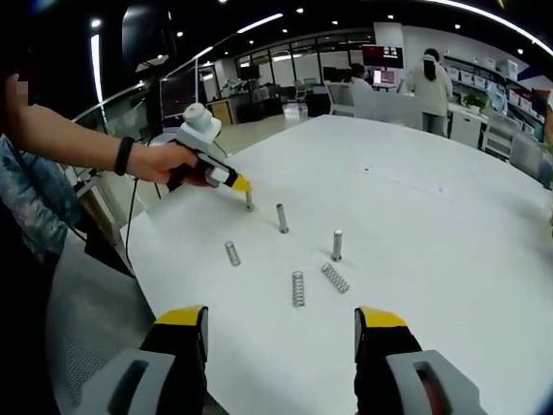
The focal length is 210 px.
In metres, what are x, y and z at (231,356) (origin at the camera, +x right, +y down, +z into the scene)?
(-0.057, 0.186, 0.204)

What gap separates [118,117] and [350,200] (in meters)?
6.406

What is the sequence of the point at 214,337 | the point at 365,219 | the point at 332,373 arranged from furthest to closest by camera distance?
the point at 365,219
the point at 214,337
the point at 332,373

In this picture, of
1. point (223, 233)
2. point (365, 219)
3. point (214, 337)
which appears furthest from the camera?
point (223, 233)

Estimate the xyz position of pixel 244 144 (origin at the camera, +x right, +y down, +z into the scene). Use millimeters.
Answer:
(-543, -1072, 3369)

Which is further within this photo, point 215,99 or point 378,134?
point 215,99

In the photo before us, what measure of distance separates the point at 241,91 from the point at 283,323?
18.920 feet

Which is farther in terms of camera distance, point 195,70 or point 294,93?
point 294,93

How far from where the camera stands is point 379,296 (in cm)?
23.8

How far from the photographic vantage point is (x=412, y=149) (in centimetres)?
60.4

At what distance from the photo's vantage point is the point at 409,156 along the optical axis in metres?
0.559

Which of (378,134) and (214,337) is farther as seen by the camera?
(378,134)

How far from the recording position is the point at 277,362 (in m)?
0.192

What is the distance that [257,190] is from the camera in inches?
20.24

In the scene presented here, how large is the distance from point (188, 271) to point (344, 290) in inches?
10.37

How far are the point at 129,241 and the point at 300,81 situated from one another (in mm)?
5963

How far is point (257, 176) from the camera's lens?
22.65 inches

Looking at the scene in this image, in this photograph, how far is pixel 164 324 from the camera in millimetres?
75

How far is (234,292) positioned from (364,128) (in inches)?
34.76

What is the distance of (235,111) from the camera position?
4.713m

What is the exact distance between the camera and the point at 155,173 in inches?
11.58

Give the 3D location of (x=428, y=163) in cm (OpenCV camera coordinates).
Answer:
(48.1, -14.9, 51.1)

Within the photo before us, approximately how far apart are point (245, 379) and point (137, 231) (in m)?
0.477
